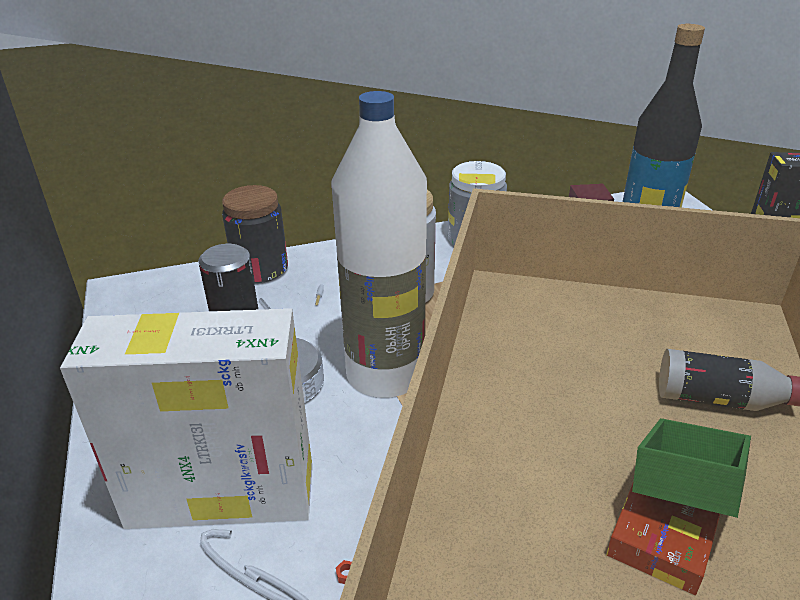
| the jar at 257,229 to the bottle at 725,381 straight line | 56.0 centimeters |
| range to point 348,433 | 69.9 centimeters |
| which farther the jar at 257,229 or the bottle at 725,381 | The jar |
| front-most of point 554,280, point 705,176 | Point 554,280 |
